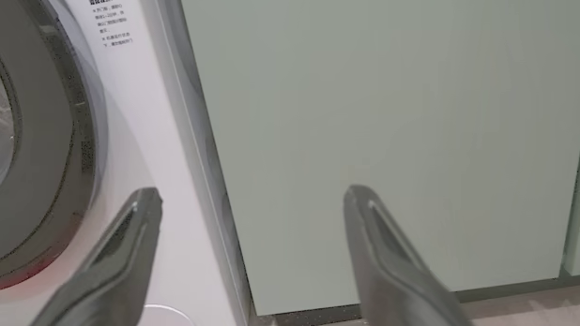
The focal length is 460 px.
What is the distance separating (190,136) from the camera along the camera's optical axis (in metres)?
0.513

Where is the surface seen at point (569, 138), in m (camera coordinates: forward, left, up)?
(0.547, -0.317, 0.028)

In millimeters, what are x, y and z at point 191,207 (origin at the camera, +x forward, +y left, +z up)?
(543, 118, -54)

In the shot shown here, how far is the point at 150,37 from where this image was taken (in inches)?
17.62

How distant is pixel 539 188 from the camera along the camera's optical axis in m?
0.578

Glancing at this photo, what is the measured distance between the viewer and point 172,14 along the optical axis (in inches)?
18.11

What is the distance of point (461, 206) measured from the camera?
0.582 meters

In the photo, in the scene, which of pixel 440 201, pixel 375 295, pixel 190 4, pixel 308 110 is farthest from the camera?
pixel 440 201

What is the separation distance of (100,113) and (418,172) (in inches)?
14.36

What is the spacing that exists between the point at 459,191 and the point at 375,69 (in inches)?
7.52

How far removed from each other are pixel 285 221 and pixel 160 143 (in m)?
0.183

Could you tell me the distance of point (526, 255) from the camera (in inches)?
24.61

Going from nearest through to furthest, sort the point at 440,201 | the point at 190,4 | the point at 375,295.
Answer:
the point at 375,295 → the point at 190,4 → the point at 440,201

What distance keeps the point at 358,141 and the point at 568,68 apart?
230 mm

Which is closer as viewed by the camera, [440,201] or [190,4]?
[190,4]

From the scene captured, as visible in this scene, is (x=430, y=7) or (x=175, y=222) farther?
(x=175, y=222)

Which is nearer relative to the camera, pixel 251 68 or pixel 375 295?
pixel 375 295

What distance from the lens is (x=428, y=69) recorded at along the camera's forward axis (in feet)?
1.630

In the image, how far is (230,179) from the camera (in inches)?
21.38

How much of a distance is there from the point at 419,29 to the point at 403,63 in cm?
3.7

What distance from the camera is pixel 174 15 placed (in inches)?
18.19

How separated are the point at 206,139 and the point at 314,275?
0.237m

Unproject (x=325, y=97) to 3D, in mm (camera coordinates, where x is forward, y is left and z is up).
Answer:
(502, -37, 70)
